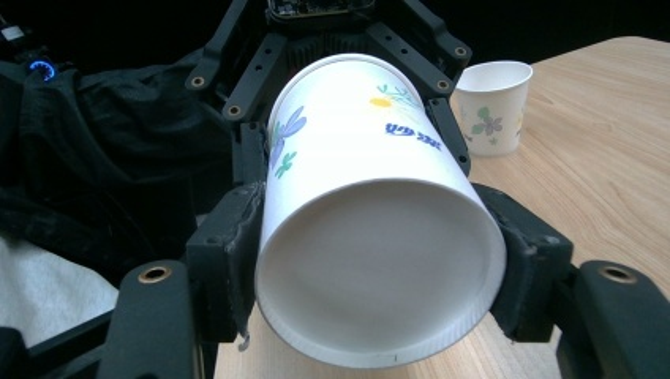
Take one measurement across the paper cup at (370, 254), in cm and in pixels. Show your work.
Actual size ≈ 8.8 cm
Edges: (277, 99), (430, 354)
Size in the image = √((430 − 277)² + (354 − 99)²) = 297 px
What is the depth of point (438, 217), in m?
0.07
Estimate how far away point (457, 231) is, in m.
0.07
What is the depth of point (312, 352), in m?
0.08
